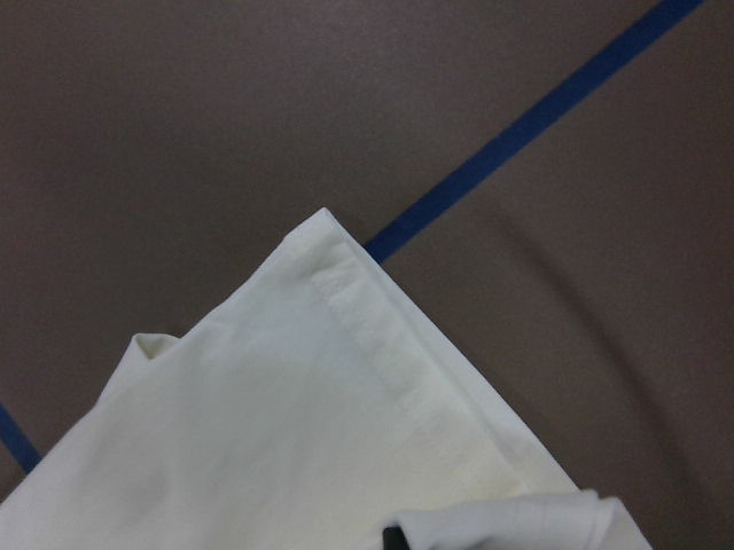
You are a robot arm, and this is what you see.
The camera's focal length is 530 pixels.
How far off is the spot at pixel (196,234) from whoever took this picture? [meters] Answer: 0.22 meters.
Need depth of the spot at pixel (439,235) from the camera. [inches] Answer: 8 inches.
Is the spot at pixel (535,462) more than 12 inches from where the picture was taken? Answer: No.
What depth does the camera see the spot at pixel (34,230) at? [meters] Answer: 0.22 meters.
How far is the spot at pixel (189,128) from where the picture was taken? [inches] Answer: 8 inches.
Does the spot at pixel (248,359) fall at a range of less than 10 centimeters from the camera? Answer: No.
